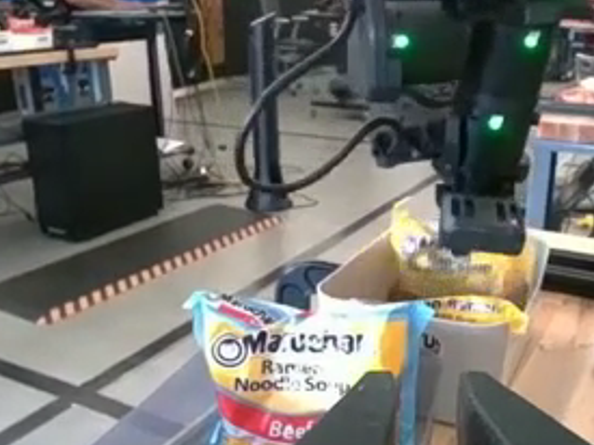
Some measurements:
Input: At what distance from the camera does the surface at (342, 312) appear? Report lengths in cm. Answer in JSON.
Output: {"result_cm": 38.8}
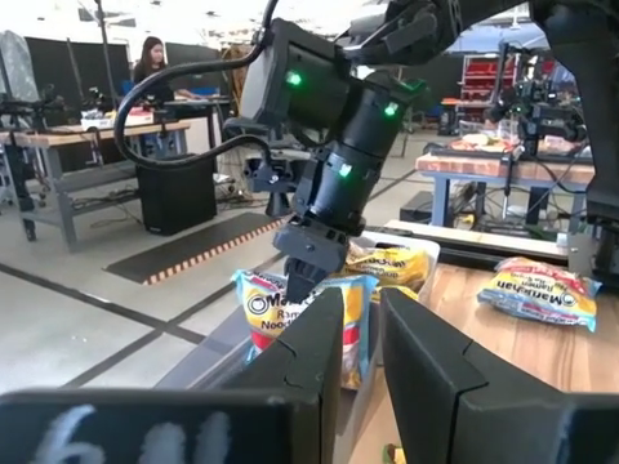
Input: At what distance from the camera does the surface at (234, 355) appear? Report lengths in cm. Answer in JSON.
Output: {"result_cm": 42.9}
